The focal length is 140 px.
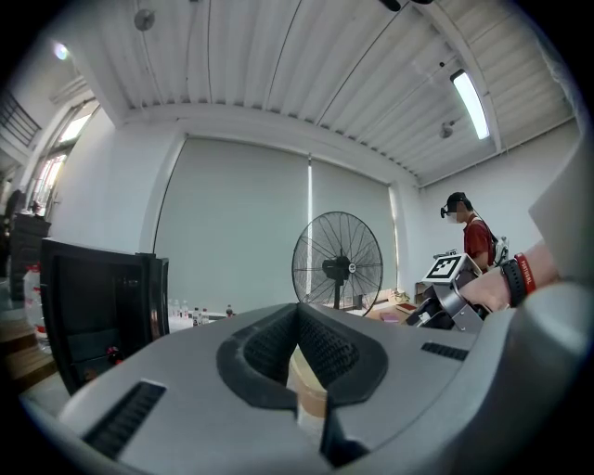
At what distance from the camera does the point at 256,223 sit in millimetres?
1636

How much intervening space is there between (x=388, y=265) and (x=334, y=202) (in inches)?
58.92

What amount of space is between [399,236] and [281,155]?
2.513 m

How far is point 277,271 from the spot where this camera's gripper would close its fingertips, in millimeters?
1569

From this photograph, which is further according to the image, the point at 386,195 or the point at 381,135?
the point at 386,195

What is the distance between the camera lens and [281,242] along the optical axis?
66.91 inches

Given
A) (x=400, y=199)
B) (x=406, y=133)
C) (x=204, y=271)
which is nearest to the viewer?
(x=204, y=271)

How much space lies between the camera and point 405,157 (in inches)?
84.77

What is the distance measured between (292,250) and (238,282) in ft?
2.446

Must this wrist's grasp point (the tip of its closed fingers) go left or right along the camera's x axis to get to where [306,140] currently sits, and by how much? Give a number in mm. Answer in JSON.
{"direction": "right", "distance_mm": 127}

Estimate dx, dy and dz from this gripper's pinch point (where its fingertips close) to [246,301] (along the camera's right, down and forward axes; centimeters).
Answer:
(-57.6, 67.4, 132.4)

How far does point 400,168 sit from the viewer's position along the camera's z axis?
239.6 centimetres

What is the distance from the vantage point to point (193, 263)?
131.4 centimetres

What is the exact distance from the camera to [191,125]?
137.6cm

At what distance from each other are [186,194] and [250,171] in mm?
859

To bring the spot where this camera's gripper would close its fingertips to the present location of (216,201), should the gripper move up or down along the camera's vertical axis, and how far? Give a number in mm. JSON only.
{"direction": "up", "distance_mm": 470}

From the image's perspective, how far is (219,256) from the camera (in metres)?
1.427

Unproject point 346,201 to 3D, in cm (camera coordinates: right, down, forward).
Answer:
(78.0, -55.7, 212.9)

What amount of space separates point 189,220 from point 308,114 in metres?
2.110

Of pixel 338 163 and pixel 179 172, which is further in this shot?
pixel 338 163

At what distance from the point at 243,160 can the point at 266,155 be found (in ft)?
1.126

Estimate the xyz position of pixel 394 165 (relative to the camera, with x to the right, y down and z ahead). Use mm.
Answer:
(1970, -1444, 2335)

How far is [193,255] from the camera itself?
1.328m

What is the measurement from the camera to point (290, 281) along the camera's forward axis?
1647mm

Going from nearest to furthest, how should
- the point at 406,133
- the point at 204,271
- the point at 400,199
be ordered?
the point at 204,271 < the point at 406,133 < the point at 400,199

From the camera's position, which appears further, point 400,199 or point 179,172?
point 400,199

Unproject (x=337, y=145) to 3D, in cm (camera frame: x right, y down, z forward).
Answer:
(60.2, -138.8, 186.5)
